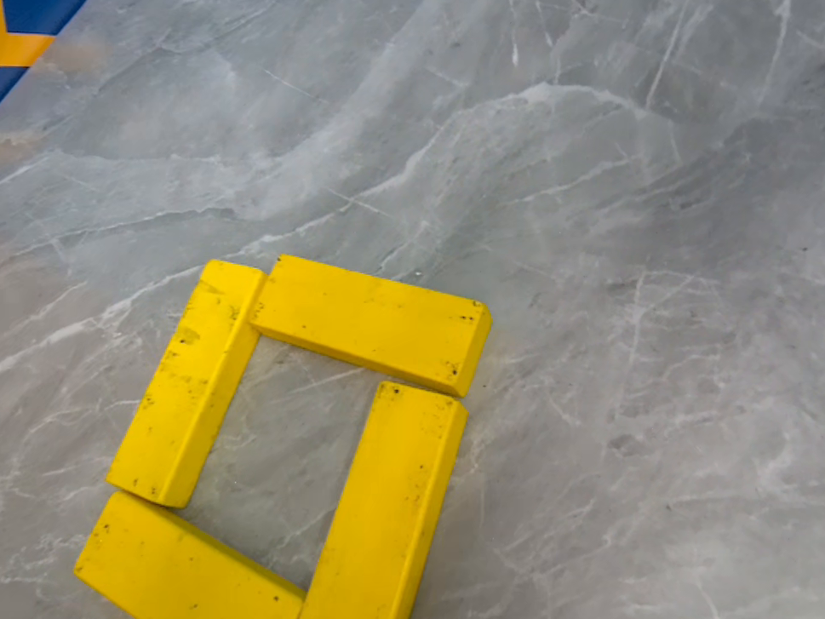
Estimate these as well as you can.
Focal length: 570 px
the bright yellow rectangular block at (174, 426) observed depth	0.214 m
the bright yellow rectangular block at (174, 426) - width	0.032 m
